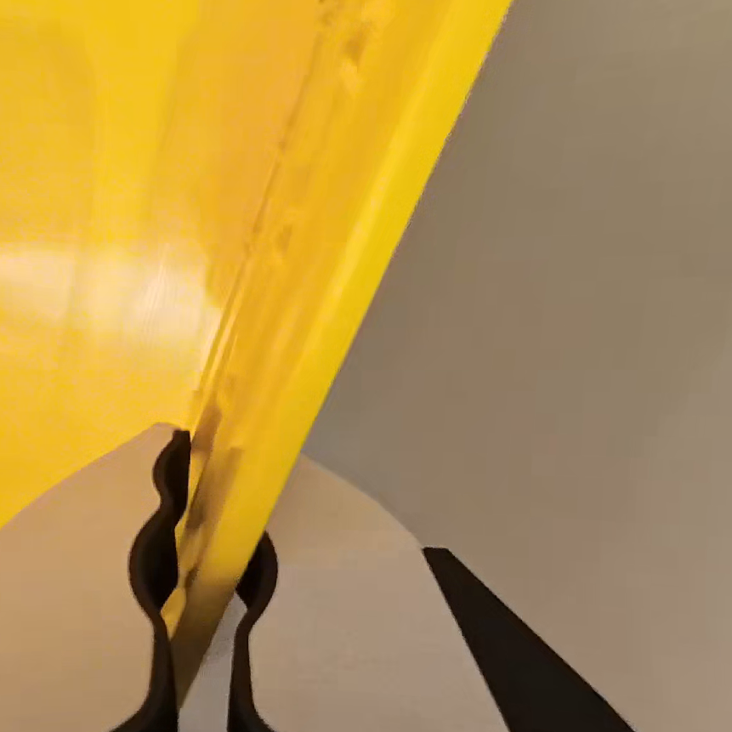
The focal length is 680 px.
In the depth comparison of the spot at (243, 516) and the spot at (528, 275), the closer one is the spot at (243, 516).
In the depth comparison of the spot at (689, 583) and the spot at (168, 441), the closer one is the spot at (168, 441).
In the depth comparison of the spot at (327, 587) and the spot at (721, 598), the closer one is the spot at (327, 587).
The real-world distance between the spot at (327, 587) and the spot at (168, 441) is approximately 4.2 cm.
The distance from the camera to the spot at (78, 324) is 17.3 cm.
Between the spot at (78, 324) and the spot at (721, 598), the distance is 20.6 cm.
